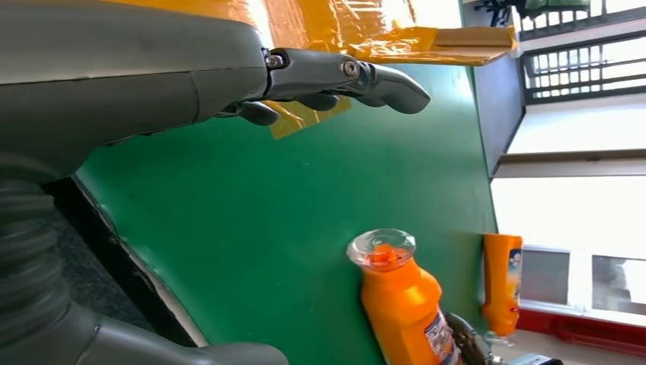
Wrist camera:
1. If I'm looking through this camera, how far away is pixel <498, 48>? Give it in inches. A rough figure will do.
It's 11 inches away.
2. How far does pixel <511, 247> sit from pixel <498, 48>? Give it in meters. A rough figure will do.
0.46 meters
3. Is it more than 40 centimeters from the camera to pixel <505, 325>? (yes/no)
Yes
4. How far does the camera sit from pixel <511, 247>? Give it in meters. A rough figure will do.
Looks like 0.63 meters.
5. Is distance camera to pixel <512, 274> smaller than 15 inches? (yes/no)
No
